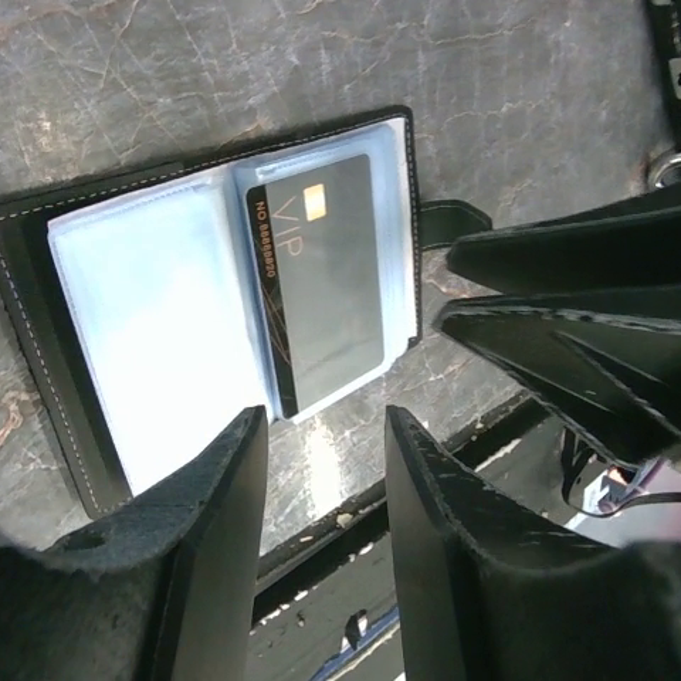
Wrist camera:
If I'm facing the camera, should I look to my right or left of the thin credit card seen at (x=312, y=206) to find the black stitched wallet?
right
To put a marker next to the thin credit card seen at (x=312, y=206) on the side farthest from the black stitched wallet, should it go on the left or right of the thin credit card seen at (x=312, y=206) in the photo?
right
